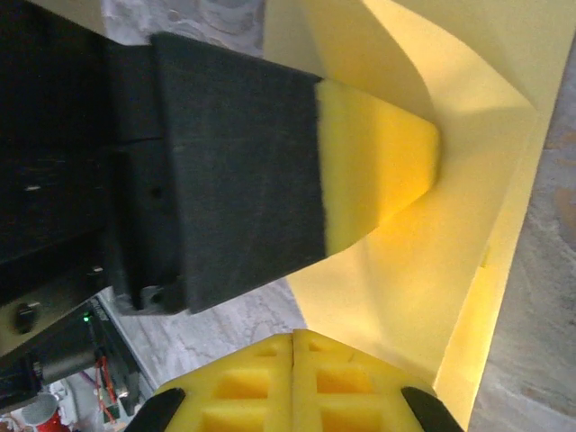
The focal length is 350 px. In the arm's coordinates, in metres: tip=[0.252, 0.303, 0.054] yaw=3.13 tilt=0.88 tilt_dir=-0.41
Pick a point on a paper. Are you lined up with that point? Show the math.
Paper: at (432, 270)
Where the gripper would land if it went straight down: (373, 310)
Offset right in the image ~ 0.020 m
Offset up in the image ~ 0.018 m
Image right, in the arm's axes = (cos(yaw), sin(yaw)) = (cos(3.13), sin(3.13)) = (-1.000, 0.012)
Image up, in the arm's axes = (-sin(yaw), cos(yaw)) = (-0.012, -1.000)
Move = offset right * image right + offset up * image up = 0.020 * (-1.000, 0.012) + 0.018 * (-0.012, -1.000) = (-0.020, -0.018) m
Goal = tip + move = (0.252, 0.303) + (-0.020, -0.018) = (0.232, 0.285) m
Length of the move = sqrt((-0.020)**2 + (-0.018)**2) = 0.027 m
Lined up (within 0.02 m)? 0.027 >= 0.02, so no
